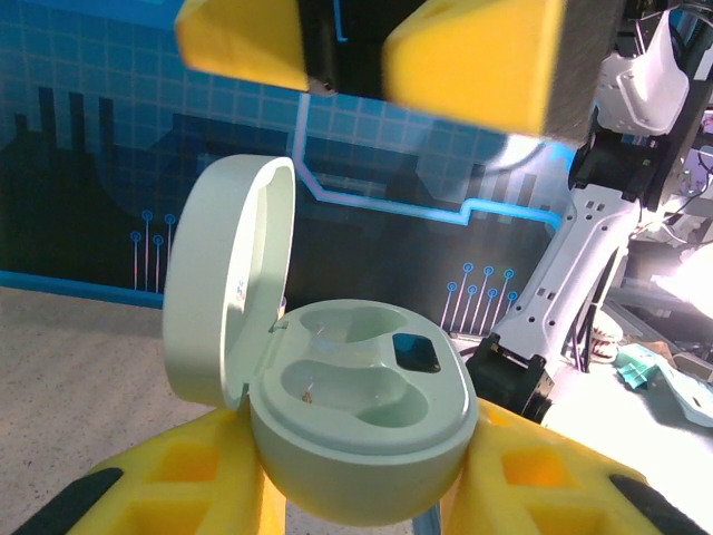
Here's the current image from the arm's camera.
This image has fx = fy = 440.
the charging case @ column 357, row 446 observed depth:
5.9 cm
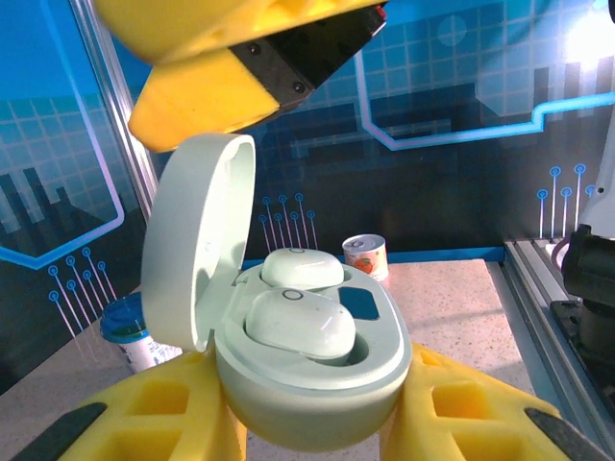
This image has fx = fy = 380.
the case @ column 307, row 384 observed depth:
6.0 cm
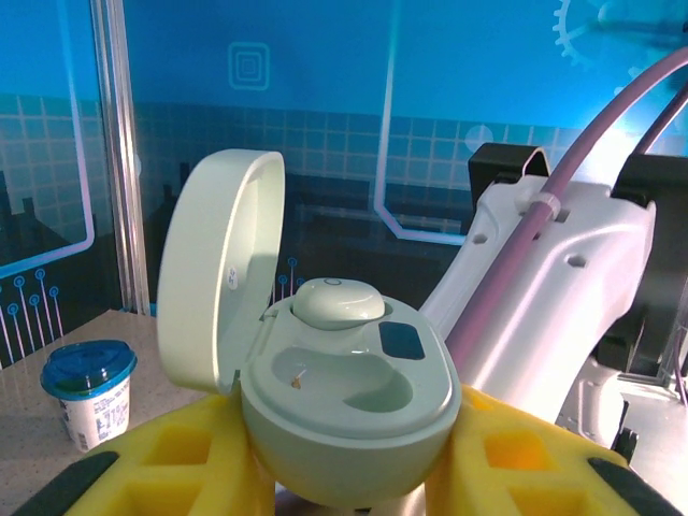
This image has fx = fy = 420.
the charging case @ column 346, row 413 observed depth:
6.2 cm
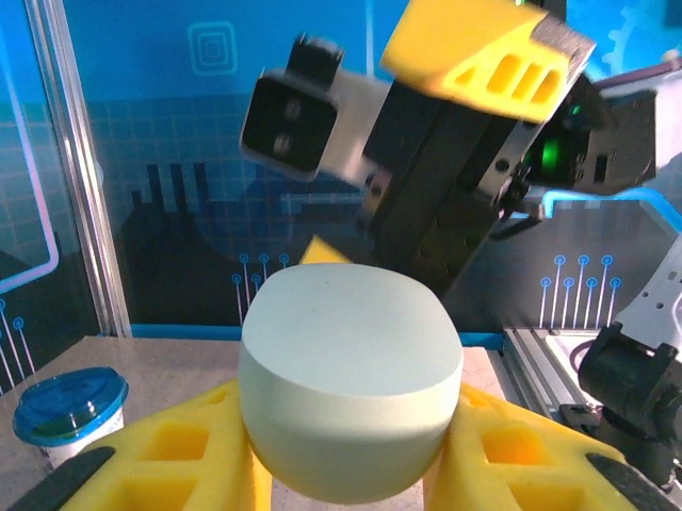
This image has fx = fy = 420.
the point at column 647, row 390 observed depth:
34.2 cm
